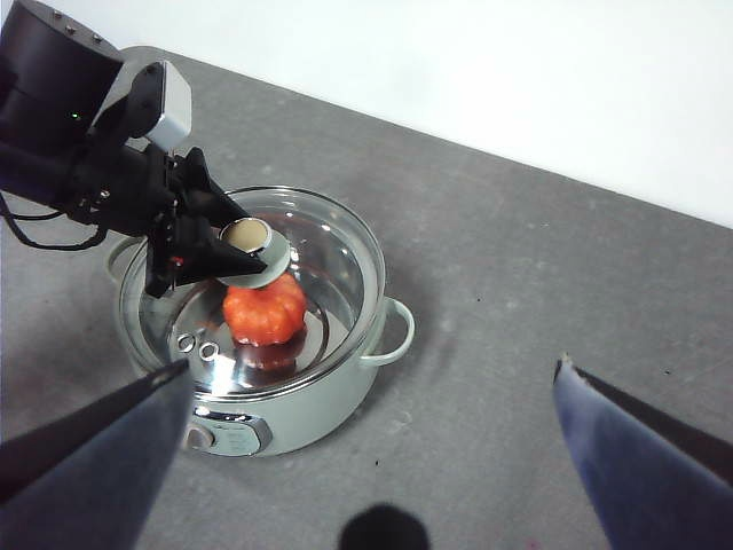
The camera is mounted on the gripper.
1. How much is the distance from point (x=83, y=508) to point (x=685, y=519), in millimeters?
It's about 100 millimeters.
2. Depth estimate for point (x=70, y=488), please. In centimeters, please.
8.3 centimeters from the camera.
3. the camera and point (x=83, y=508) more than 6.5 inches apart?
No
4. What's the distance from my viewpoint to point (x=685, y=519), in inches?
3.4 inches.
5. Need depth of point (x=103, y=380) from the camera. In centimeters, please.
The depth is 55.2 centimeters.
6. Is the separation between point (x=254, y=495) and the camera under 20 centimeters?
No
